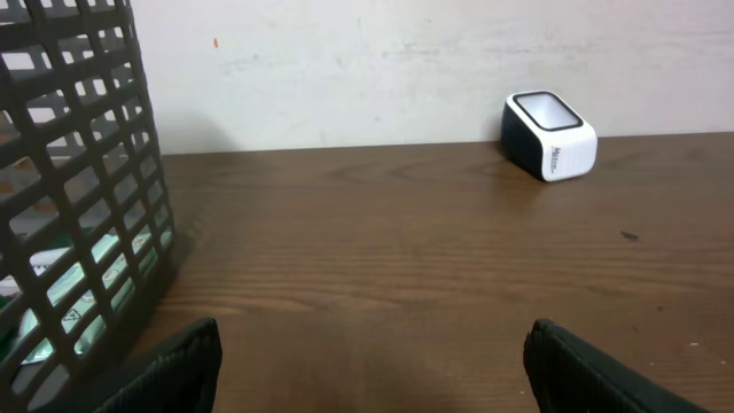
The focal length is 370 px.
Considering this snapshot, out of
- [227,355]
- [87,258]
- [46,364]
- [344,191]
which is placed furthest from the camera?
[344,191]

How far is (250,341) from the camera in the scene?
0.29m

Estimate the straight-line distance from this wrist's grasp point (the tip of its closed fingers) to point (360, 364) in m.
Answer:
0.20

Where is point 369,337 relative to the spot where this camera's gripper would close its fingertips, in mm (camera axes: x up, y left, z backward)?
(-69, -1, -198)

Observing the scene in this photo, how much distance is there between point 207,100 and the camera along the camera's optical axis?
1.872ft

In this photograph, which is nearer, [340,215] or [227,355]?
[227,355]

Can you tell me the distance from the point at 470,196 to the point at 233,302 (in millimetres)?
300

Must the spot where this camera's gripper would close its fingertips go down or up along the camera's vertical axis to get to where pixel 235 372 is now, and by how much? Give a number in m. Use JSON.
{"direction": "down", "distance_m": 0.087}

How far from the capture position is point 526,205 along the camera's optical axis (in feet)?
1.46

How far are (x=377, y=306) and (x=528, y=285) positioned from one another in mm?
138

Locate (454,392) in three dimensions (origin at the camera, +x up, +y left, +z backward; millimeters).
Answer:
(-126, -58, -252)

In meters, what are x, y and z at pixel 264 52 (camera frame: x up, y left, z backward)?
(0.224, 0.153, -0.538)

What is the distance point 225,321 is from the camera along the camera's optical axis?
311 millimetres

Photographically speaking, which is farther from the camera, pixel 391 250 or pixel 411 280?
pixel 391 250

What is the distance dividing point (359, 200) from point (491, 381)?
0.880 ft

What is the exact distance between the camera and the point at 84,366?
0.787ft

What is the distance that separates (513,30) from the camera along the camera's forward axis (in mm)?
533

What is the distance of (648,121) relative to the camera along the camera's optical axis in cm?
60.9

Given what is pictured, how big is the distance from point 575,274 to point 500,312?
3.62 inches

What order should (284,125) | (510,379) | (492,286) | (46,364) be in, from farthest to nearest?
(284,125) > (492,286) > (510,379) > (46,364)

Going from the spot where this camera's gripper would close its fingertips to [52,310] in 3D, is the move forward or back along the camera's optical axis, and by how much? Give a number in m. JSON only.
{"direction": "forward", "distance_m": 0.108}

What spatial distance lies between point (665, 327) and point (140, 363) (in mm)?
361

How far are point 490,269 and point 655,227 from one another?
0.673ft

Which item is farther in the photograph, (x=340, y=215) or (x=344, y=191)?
(x=344, y=191)

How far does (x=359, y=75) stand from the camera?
0.56 metres

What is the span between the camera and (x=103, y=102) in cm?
24.3

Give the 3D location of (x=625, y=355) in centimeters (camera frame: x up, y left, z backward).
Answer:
(-10.9, -18.8, -27.2)
